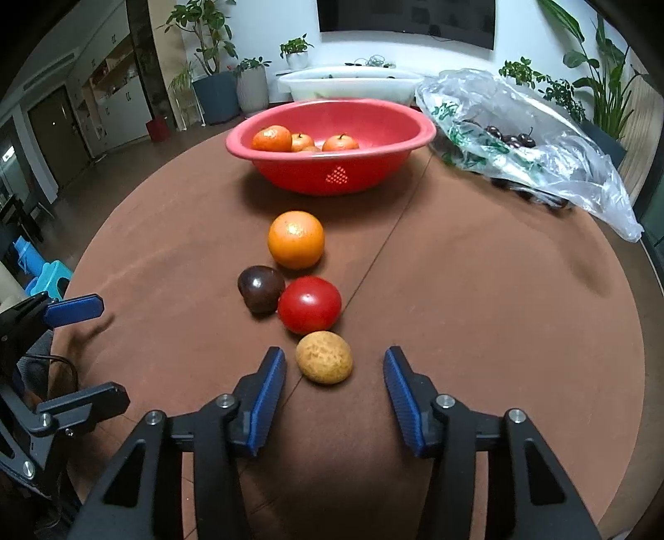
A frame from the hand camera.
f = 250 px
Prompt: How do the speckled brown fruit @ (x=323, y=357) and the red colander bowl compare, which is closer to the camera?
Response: the speckled brown fruit

